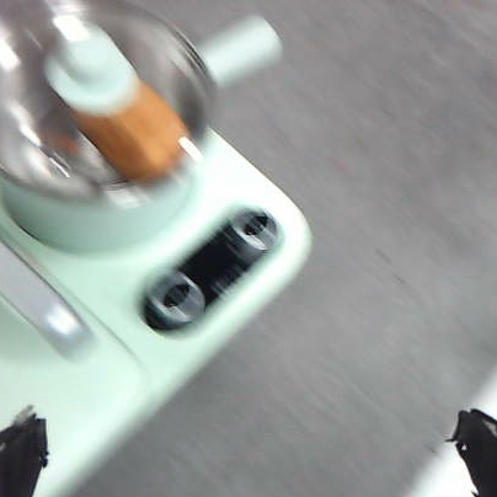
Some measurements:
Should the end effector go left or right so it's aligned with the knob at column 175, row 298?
Left
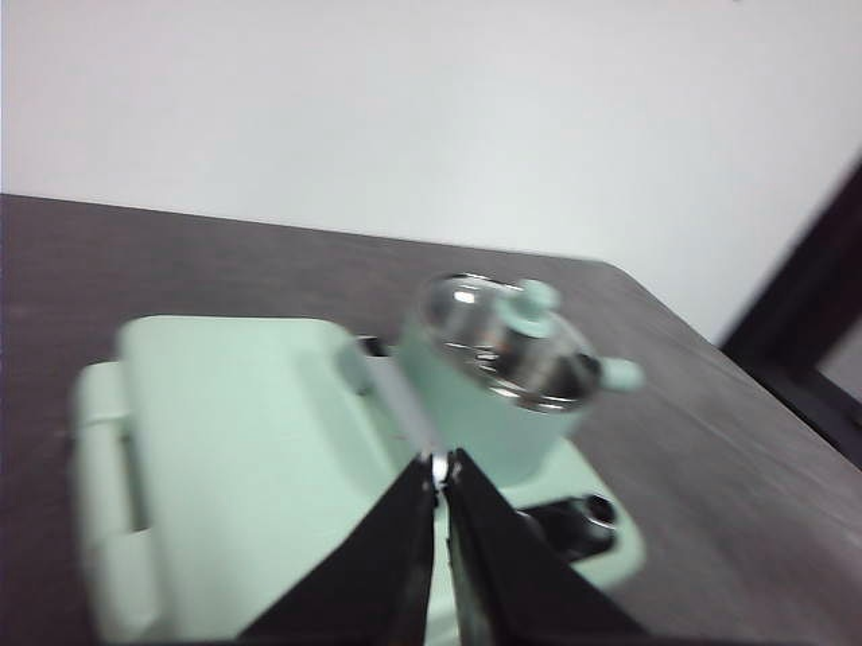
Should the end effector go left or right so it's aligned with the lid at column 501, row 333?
Right
